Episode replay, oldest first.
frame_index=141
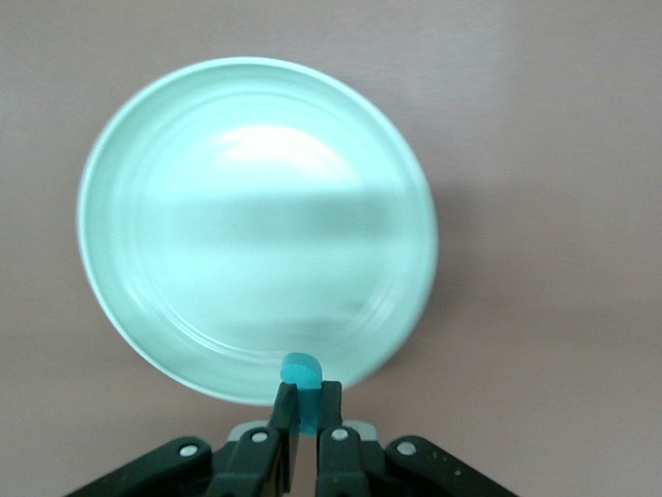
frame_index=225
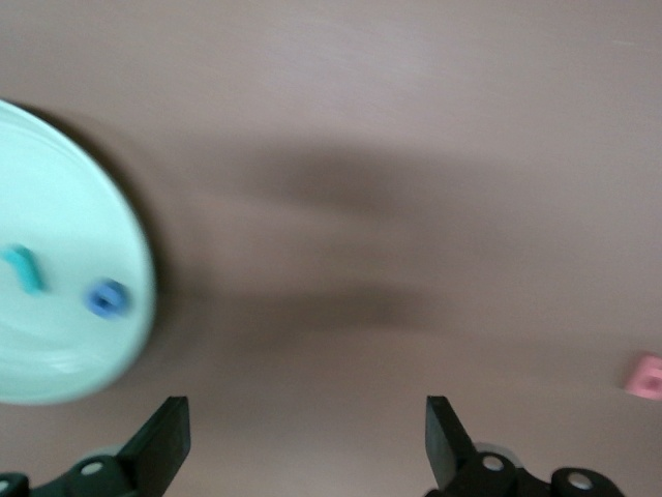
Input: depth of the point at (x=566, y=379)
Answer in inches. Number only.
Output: 11.1
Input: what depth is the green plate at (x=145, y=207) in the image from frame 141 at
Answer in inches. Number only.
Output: 9.4
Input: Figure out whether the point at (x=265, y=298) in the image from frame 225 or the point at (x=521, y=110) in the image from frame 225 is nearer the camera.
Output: point at (x=521, y=110) in the image from frame 225
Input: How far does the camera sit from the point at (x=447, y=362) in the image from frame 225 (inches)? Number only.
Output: 11.1
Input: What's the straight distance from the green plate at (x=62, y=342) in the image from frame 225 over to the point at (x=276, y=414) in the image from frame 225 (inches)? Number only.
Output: 6.3
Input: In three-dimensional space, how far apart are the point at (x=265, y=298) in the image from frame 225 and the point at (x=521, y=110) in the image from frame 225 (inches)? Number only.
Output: 7.6
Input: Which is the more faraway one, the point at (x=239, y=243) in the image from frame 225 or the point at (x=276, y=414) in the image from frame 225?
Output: point at (x=276, y=414) in the image from frame 225
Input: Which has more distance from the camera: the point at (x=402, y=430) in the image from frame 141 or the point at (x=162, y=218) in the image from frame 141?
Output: point at (x=402, y=430) in the image from frame 141
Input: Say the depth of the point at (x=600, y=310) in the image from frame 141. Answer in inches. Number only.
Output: 10.0
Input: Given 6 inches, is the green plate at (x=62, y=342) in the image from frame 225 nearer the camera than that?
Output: nope
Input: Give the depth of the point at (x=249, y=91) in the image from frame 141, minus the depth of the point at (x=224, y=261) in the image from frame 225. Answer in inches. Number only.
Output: -1.7
